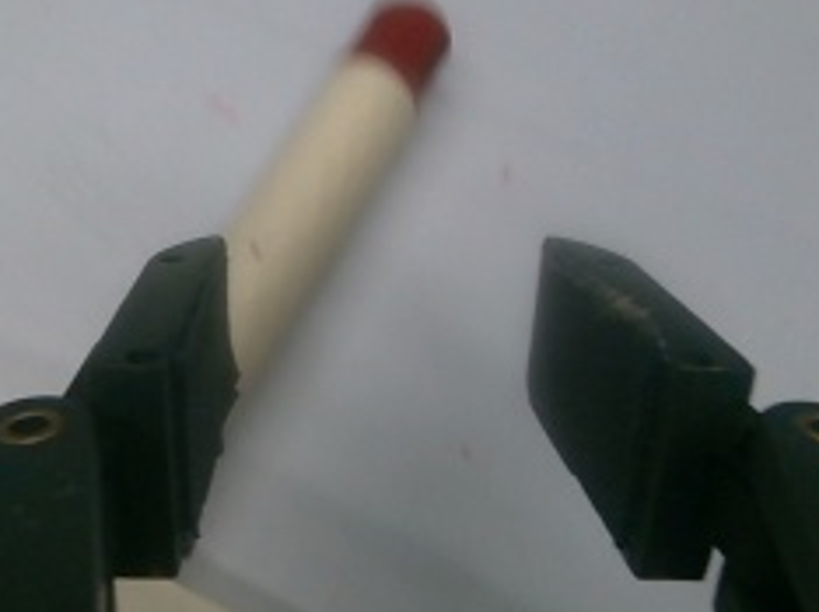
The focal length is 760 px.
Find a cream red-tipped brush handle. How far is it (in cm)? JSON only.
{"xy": [288, 232], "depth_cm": 16.8}
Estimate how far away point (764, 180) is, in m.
0.192
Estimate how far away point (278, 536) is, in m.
0.142
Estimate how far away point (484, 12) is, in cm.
22.0
